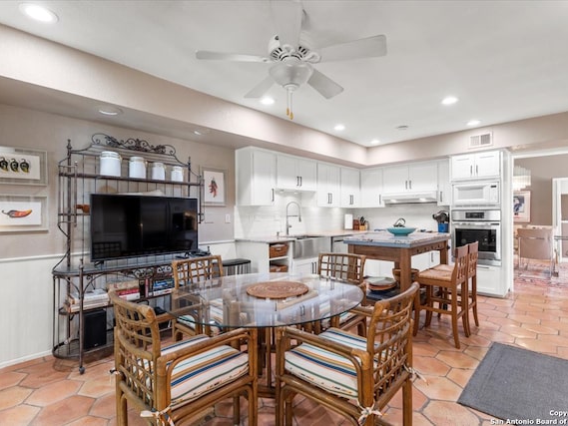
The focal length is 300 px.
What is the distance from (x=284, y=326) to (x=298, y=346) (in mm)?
243

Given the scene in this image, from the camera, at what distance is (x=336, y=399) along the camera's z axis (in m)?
1.42

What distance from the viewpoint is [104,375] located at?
2446mm

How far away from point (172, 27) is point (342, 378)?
239 centimetres

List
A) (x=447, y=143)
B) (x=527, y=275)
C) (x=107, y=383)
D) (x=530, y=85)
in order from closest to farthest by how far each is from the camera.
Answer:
(x=107, y=383) → (x=530, y=85) → (x=447, y=143) → (x=527, y=275)

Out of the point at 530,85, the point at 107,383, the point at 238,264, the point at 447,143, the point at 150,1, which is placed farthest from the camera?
the point at 447,143

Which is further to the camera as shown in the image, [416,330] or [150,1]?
[416,330]

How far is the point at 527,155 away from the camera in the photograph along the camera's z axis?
15.6 ft

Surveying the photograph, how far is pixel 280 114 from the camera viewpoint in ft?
12.8

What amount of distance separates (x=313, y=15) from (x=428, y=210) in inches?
178

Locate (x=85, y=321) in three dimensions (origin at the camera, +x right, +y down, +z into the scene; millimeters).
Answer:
(-1717, 940, 2644)

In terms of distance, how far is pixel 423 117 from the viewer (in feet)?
13.0

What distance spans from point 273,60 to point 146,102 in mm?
1380

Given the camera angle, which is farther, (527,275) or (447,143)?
(527,275)

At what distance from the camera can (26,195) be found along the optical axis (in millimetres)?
2697

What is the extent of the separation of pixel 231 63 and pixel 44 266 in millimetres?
2482

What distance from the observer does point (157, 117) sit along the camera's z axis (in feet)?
9.46

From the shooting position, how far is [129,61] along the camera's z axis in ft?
8.29

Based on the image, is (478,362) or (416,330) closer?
(478,362)

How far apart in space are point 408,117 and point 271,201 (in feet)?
7.06

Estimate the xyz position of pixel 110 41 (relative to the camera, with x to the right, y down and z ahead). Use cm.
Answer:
(-128, -126, 224)

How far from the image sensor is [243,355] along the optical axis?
167cm

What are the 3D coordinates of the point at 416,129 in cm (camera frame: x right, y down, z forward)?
(199, -126, 453)
